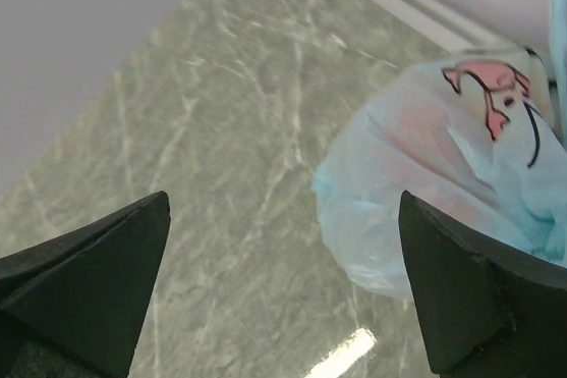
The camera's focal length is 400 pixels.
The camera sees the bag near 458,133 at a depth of 22.9 centimeters.
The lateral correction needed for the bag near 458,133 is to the right.
